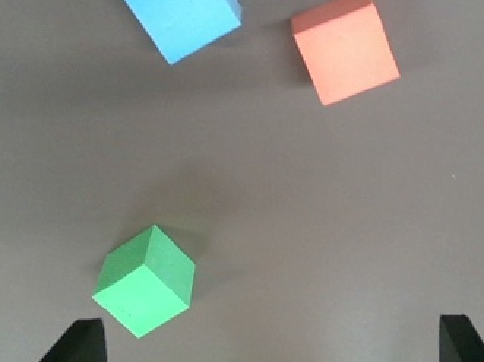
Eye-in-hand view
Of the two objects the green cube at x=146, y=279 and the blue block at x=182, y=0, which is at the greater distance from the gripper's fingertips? the green cube
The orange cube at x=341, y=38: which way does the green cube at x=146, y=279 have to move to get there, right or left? right
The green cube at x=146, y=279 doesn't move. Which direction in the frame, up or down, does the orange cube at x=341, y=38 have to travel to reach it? down
